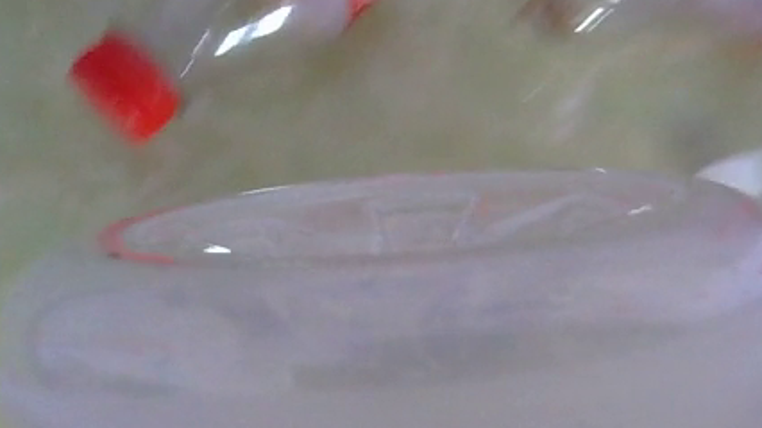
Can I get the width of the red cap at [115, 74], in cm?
Approx. 2.1 centimeters.
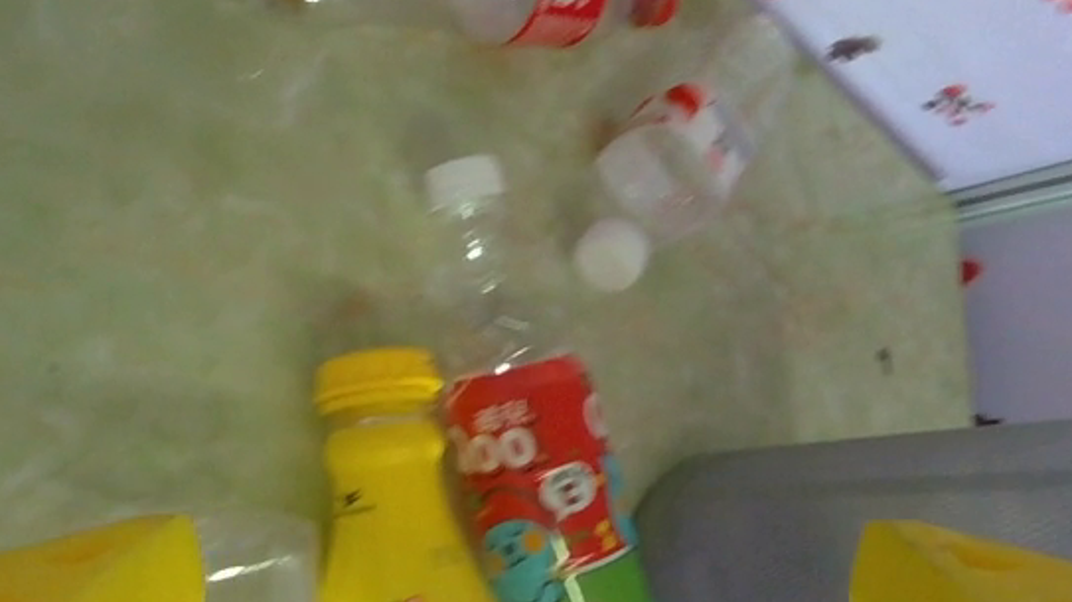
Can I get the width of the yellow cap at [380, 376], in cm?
Approx. 1.9 centimeters.
